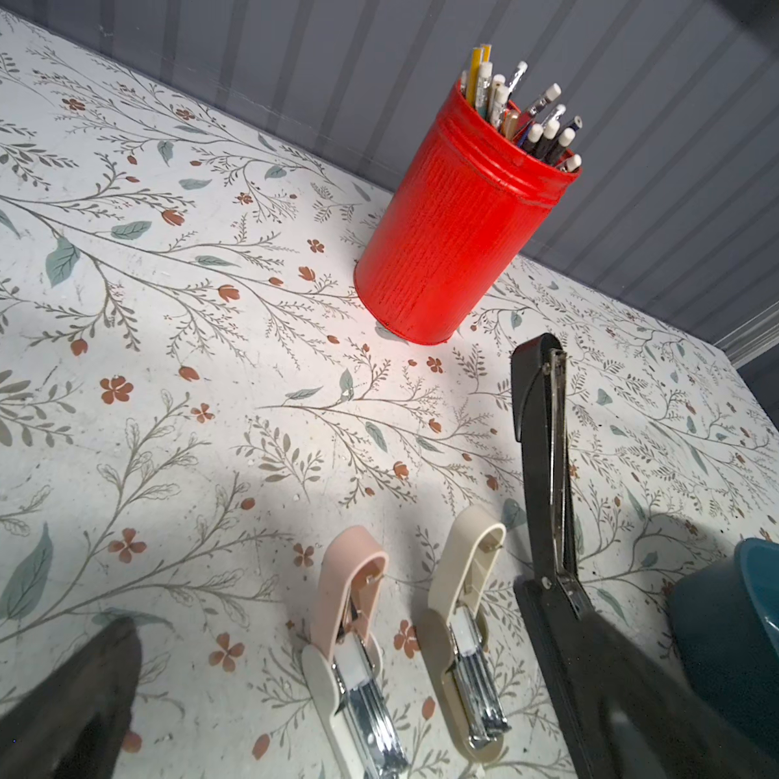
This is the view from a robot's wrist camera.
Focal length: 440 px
Which border of the frame, left or right, lies nearest the long black stapler? right
Would the long black stapler be cut away before the middle if you cropped the photo bit by bit from its left side? no
